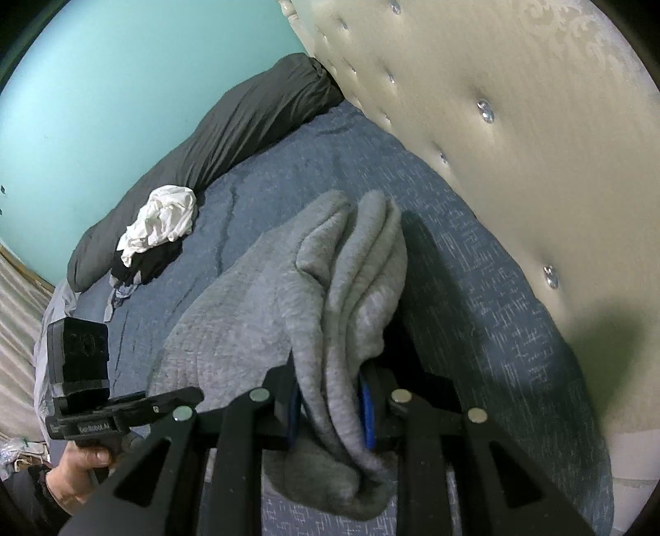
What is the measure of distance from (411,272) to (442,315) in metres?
0.058

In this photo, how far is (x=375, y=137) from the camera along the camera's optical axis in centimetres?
42.1

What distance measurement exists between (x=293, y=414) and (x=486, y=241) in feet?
0.755

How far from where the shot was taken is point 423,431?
63 millimetres

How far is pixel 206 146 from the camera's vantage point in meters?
0.687

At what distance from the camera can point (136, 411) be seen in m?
0.126

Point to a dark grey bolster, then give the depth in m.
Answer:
(231, 136), 0.659 m

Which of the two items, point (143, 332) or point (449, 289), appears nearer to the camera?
point (449, 289)

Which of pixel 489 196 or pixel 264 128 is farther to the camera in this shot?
pixel 264 128

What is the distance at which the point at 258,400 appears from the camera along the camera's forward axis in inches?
2.99

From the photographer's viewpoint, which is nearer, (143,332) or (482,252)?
(482,252)

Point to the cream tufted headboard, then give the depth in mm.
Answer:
[516, 124], 99 mm

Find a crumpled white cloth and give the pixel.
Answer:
(161, 223)

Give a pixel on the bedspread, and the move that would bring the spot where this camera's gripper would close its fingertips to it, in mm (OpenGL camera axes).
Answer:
[289,173], offset (-89, 283, -413)

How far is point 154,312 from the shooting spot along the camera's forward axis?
20.20 inches

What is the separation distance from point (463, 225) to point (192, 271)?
1.770ft

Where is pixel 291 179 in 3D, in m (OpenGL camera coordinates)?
(-0.078, 0.219, -0.517)

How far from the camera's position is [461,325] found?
7.37 inches

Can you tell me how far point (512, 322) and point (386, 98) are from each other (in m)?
0.357

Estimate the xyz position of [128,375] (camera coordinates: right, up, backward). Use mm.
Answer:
(-485, -233, -439)

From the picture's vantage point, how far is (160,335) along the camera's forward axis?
0.451 metres
